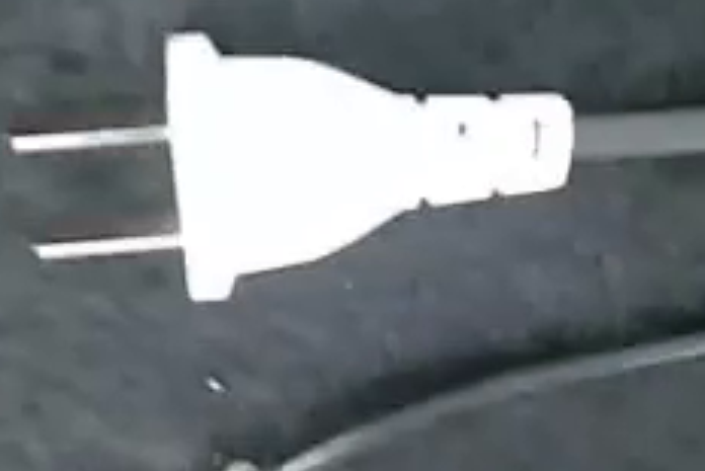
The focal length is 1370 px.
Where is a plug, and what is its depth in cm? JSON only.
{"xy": [293, 156], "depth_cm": 13.1}
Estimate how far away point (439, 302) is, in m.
0.153
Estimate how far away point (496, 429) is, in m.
0.169
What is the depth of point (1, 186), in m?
0.136
